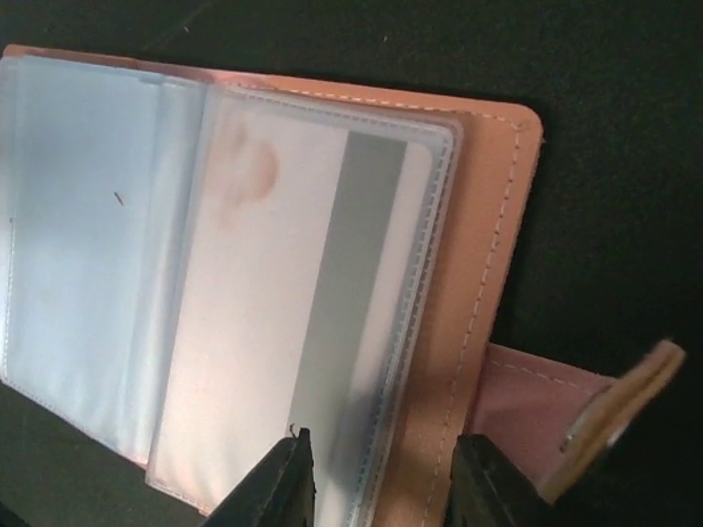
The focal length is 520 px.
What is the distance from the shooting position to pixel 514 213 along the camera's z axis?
8.6 cm

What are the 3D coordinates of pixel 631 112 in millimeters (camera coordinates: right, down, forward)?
(43, -23, 79)

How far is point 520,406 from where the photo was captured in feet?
0.289

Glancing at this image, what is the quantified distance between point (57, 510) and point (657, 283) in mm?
185

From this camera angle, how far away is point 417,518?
9.6 centimetres

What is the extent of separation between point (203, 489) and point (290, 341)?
0.152 feet

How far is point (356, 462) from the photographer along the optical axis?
0.099 meters

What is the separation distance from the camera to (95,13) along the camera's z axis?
14.6cm

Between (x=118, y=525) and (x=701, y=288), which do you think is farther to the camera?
(x=118, y=525)

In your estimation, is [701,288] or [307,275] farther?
[307,275]

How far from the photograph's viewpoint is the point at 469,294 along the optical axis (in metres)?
0.089

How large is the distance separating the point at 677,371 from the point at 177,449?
0.351 ft

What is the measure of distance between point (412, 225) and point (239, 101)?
0.048 metres

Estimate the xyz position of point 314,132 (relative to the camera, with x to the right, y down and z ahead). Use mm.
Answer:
(-7, -25, 102)

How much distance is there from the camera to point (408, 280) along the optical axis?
9.2 centimetres

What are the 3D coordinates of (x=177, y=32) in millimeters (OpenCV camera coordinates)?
(-42, -56, 129)

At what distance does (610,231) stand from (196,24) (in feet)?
0.341

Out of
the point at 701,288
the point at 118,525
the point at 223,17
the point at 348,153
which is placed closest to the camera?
the point at 701,288

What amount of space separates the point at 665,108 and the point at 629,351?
0.123 feet

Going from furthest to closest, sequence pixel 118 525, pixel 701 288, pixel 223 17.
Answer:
1. pixel 118 525
2. pixel 223 17
3. pixel 701 288

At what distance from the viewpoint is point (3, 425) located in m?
0.183

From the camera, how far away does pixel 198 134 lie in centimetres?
11.6

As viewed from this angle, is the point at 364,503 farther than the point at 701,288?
Yes
